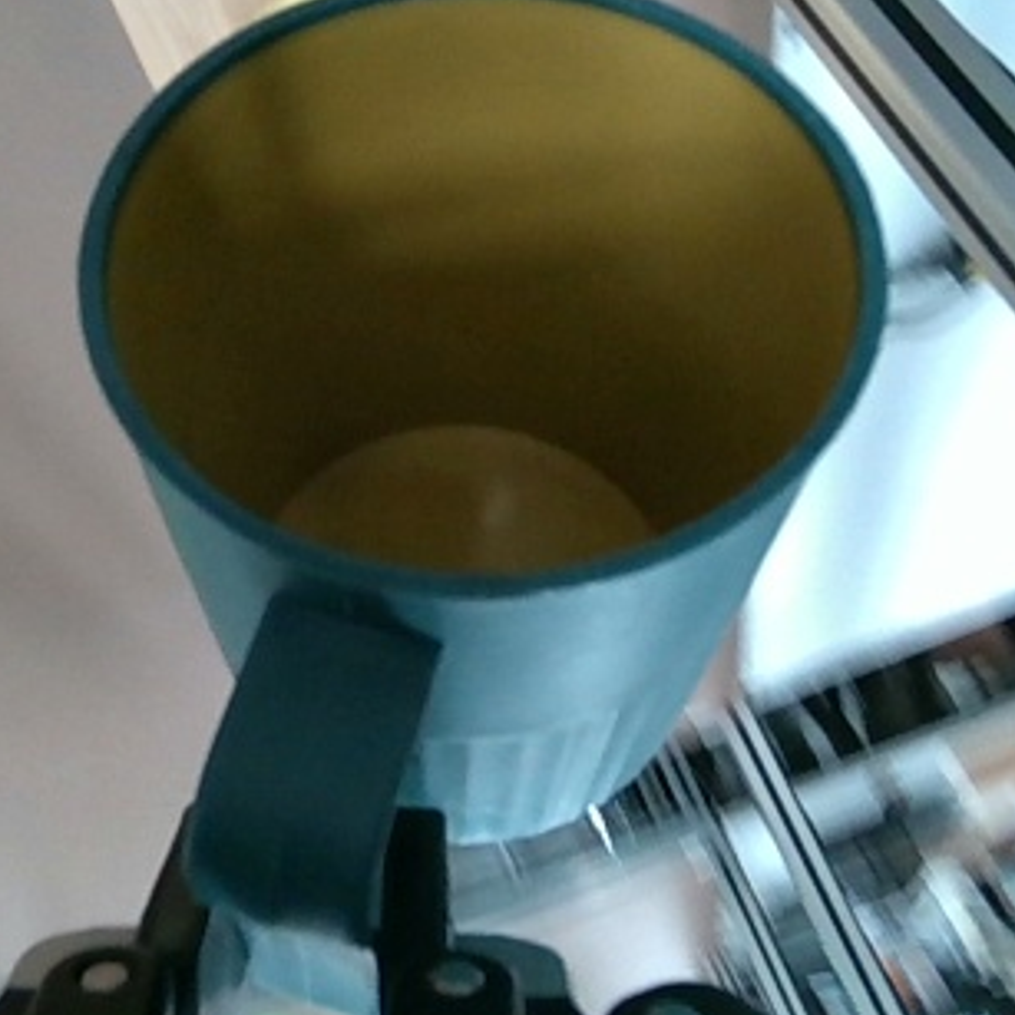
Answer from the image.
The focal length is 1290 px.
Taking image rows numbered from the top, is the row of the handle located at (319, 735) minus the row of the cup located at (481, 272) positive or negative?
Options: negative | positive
positive
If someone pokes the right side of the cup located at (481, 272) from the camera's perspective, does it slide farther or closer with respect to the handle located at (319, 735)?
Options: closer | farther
closer
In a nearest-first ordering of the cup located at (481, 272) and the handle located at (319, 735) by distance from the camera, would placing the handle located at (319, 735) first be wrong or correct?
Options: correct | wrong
correct
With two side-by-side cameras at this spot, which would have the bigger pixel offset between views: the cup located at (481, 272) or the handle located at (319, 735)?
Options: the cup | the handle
the handle
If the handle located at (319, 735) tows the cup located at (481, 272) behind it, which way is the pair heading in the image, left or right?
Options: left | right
left
